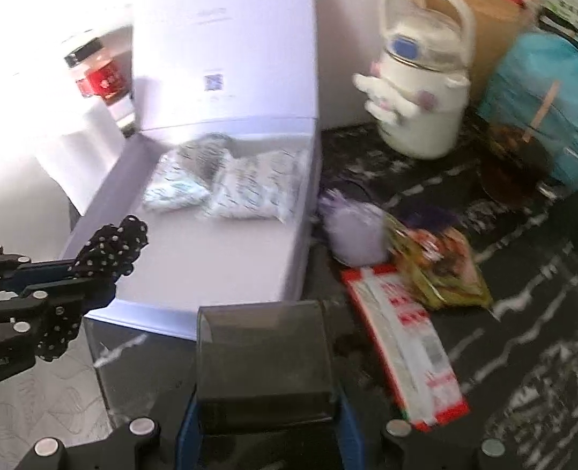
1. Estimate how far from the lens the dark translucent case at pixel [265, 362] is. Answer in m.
Somewhere near 0.094 meters.
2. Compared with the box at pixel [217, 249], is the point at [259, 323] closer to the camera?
yes
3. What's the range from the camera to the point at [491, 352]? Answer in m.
Maybe 0.225 meters.
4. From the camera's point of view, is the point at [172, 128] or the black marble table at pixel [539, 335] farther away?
The point at [172, 128] is more distant.
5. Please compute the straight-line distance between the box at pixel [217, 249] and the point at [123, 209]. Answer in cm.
Somewhere around 14.2 centimeters.
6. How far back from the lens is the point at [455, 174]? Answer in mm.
Depth: 343 millimeters.
